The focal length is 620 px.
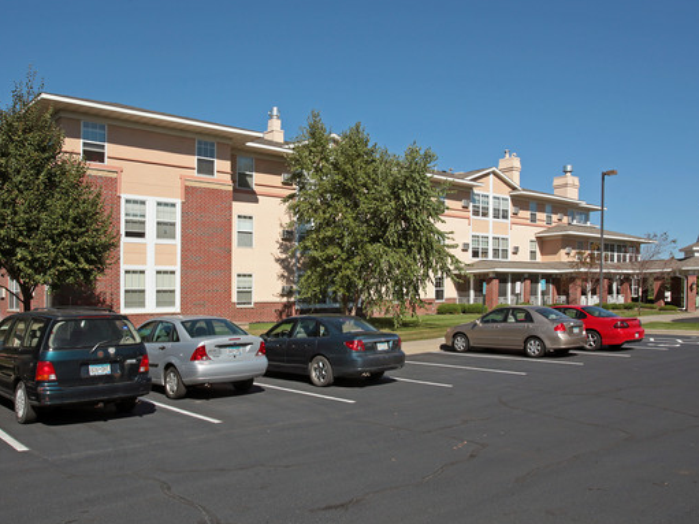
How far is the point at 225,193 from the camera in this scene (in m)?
28.1

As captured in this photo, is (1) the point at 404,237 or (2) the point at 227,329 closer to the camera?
(2) the point at 227,329

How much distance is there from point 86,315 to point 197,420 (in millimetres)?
2334

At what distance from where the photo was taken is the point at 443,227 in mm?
43271

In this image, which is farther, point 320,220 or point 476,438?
point 320,220

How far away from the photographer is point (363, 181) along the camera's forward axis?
2666 centimetres

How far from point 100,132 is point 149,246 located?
502 centimetres

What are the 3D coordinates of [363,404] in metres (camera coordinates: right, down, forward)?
(0.24, 2.48, 10.92)

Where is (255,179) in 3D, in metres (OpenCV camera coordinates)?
(-4.68, -4.07, 30.65)

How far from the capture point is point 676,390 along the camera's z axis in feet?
40.1

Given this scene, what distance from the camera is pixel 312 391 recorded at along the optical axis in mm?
12198

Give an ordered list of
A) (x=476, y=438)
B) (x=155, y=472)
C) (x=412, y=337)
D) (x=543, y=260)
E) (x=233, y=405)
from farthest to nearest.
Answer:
(x=543, y=260) → (x=412, y=337) → (x=233, y=405) → (x=476, y=438) → (x=155, y=472)

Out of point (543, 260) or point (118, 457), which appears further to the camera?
point (543, 260)

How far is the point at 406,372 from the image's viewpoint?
1501 cm

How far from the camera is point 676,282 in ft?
162

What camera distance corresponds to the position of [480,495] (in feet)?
19.6

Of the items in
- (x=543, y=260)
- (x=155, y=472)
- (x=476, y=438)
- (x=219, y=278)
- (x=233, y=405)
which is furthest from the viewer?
(x=543, y=260)

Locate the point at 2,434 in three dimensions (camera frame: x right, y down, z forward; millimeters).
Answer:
(-4828, 2394, 8555)

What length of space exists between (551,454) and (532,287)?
4237 centimetres

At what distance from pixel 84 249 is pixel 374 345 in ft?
32.6

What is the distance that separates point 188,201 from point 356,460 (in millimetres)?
21429

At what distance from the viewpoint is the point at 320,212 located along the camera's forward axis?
27126 mm

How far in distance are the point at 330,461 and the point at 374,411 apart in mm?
3164
